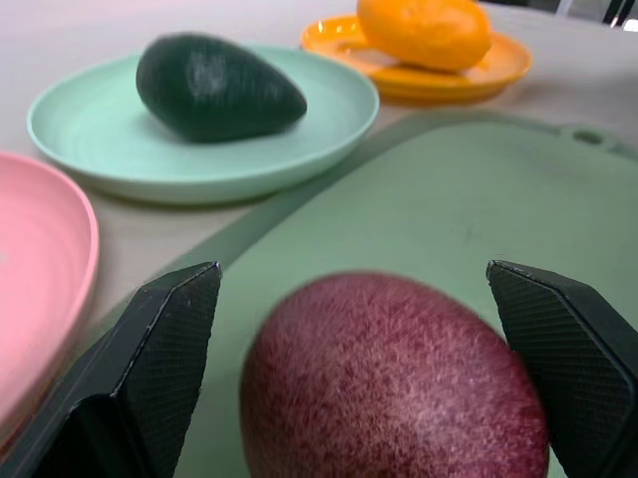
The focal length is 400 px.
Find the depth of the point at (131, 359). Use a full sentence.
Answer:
The distance from the camera to the point at (131, 359) comes out to 6.0 centimetres.
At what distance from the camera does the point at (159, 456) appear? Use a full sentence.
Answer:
From the lens, the point at (159, 456) is about 6.6 centimetres away.
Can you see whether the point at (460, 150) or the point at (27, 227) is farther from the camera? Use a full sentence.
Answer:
As for the point at (460, 150) and the point at (27, 227), the farther away is the point at (460, 150).
